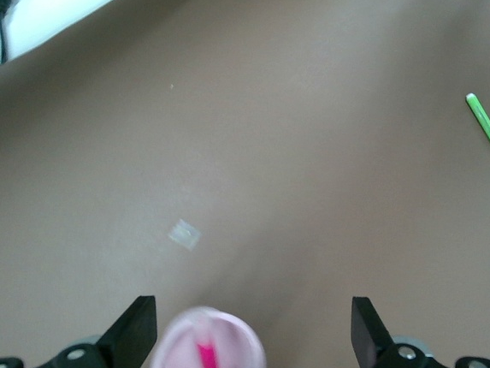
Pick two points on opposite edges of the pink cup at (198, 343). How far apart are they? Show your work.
True span ≈ 8.5 cm
Opposite edges: (161, 343), (260, 343)
Apparent span = 260 − 161 = 99 px
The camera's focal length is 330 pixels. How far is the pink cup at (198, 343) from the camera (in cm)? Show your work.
Depth = focal length × true span / apparent span = 330 × 8.5 / 99 = 28.3 cm
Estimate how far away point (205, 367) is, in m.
0.317
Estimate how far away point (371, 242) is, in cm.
45.8
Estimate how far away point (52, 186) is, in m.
0.362
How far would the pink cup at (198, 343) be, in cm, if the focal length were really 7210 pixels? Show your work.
Depth = focal length × true span / apparent span = 7210 × 8.5 / 99 = 619.0 cm
